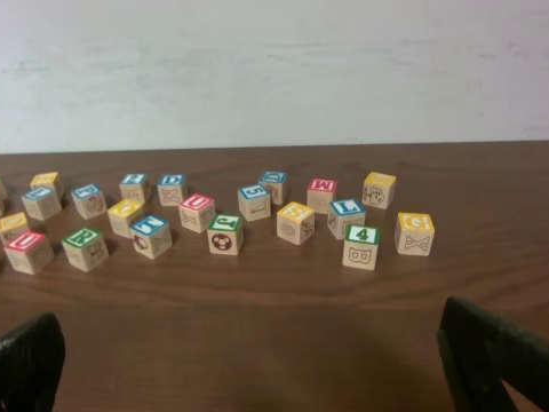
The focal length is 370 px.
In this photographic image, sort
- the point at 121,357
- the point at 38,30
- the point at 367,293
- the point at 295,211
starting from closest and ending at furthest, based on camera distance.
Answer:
the point at 121,357, the point at 367,293, the point at 295,211, the point at 38,30

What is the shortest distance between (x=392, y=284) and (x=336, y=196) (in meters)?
0.159

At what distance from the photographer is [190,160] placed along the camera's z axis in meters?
0.581

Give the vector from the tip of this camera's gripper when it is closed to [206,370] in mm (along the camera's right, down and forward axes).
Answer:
(-42, 87, 176)

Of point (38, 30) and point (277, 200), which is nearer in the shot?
point (277, 200)

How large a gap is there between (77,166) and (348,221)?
0.443 m

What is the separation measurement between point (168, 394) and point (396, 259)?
0.792ft

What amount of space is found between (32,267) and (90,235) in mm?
66

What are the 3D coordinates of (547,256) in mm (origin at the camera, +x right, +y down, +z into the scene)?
(259, 49, 376)

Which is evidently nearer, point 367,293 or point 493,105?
point 367,293

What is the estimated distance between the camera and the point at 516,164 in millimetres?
547

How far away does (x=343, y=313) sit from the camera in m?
0.317

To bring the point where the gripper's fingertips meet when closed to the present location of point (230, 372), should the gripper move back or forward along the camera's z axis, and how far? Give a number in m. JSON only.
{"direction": "forward", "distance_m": 0.174}

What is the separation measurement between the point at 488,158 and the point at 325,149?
0.767 feet

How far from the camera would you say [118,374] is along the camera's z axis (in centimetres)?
26.5

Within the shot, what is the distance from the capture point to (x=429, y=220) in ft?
1.236

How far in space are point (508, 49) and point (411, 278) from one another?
398 millimetres

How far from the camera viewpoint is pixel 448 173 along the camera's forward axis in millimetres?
528

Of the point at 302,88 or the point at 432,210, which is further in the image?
the point at 302,88

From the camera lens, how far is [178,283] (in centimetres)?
34.7

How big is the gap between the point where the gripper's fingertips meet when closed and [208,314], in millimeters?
234

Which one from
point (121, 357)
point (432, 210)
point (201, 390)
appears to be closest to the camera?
point (201, 390)

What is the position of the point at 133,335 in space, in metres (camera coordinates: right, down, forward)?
(-0.116, 0.107, 0.295)

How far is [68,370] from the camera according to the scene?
267 mm

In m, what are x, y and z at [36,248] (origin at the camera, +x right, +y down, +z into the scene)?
(-0.241, 0.043, 0.353)

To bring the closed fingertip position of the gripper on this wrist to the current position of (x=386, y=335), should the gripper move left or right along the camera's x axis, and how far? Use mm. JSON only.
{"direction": "right", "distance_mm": 95}

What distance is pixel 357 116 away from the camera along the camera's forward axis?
1.948 feet
